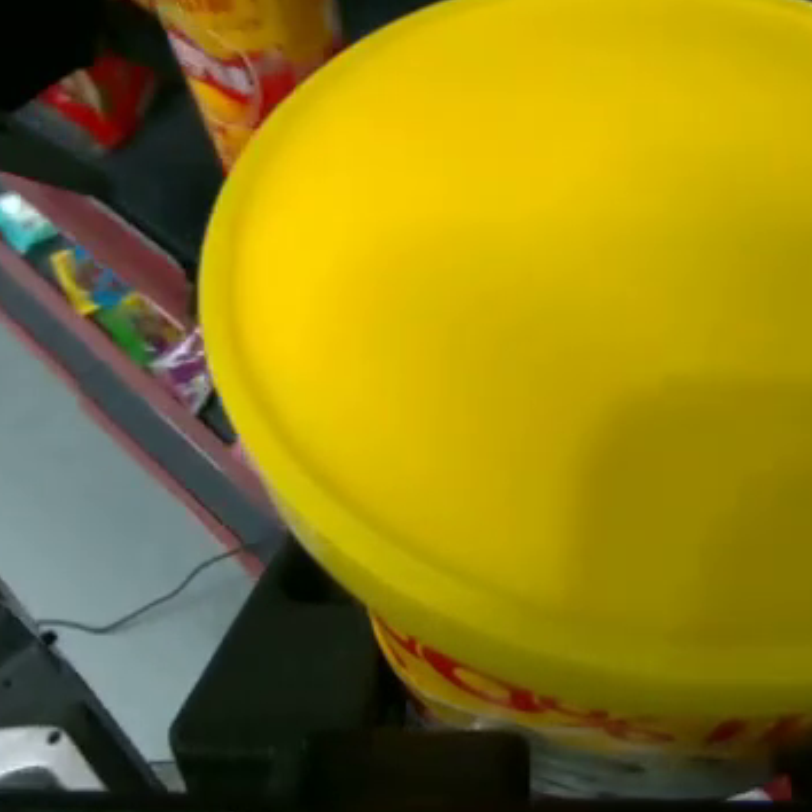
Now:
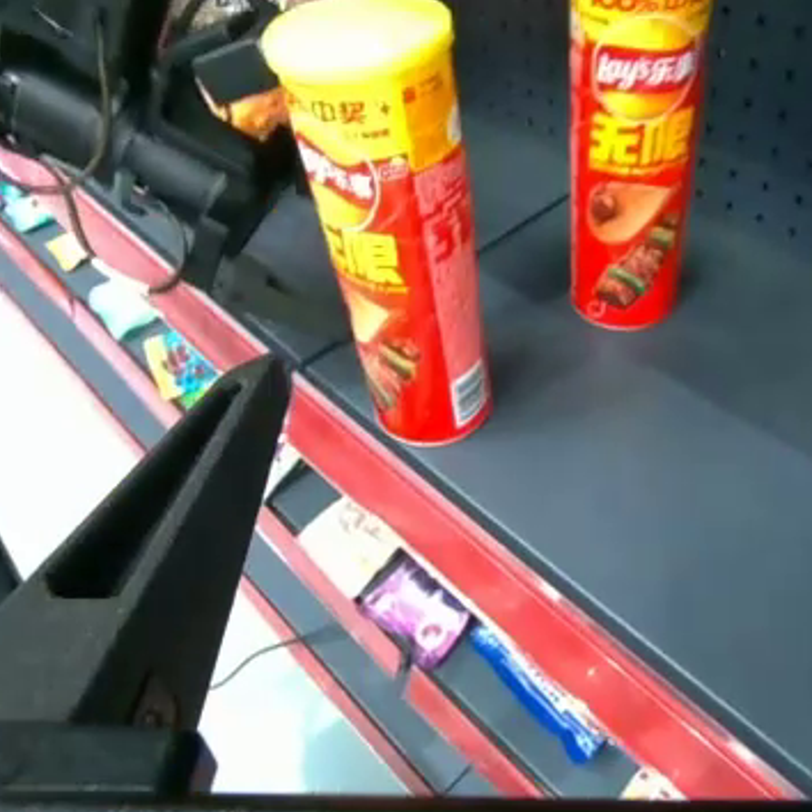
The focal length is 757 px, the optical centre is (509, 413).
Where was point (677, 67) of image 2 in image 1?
out of view
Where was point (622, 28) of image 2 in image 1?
out of view
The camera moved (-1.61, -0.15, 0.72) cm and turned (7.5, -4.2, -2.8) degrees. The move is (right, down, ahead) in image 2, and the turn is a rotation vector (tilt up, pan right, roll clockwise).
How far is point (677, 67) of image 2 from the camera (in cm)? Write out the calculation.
Same point in image 1: out of view, so can't triangulate
Estimated depth ≈ 34.1 cm
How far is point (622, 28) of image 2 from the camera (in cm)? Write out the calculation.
Same point in image 1: out of view, so can't triangulate
Estimated depth ≈ 32.7 cm
